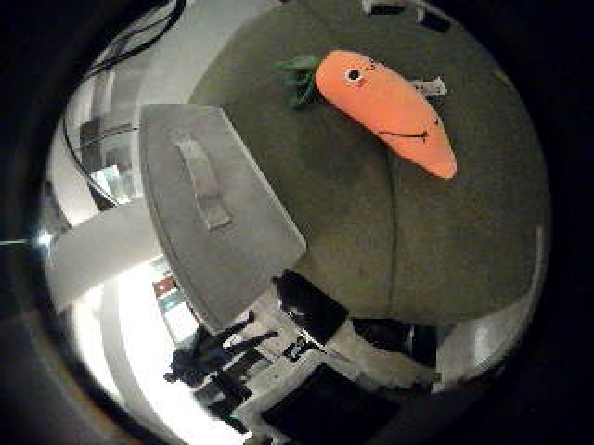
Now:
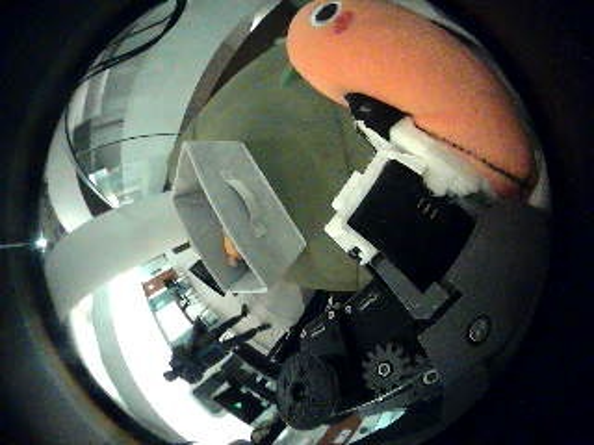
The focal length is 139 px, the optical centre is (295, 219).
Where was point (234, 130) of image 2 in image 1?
[217, 100]
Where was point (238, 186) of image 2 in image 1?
[189, 147]
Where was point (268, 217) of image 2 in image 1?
[236, 199]
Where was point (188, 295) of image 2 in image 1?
hidden
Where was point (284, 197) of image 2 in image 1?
[273, 170]
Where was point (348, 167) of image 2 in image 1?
hidden
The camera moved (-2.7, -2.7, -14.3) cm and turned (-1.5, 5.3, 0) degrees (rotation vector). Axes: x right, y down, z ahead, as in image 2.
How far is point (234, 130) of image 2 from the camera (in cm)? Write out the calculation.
In image 1: (217, 100)
Lens distortion: too large to triangulate
Depth by eye ≈ 35.7 cm
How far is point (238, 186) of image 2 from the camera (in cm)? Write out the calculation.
In image 1: (189, 147)
Lens distortion: too large to triangulate
Depth by eye ≈ 25.3 cm
